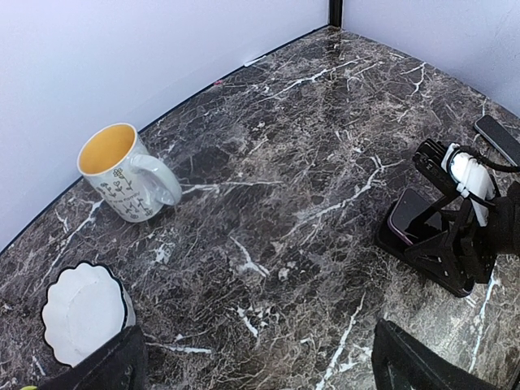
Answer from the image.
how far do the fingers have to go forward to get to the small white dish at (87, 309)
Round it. 15 cm from the fingertips.
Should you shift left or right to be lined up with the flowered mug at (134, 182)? Left, judging by the image.
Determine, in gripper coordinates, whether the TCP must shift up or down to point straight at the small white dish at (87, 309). In the gripper's own frame, pointing straight at the small white dish at (87, 309) requires the gripper to move down.
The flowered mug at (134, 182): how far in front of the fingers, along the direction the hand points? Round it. Estimated 23 cm.
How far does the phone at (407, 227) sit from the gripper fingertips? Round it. The fingertips are 28 cm from the phone at (407, 227).
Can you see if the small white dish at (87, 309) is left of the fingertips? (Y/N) Y
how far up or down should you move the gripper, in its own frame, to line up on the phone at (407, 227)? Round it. The TCP, moving up or down in gripper coordinates to center on the phone at (407, 227), needs to go 7 cm down.
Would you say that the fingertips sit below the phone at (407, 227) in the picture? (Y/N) Y.
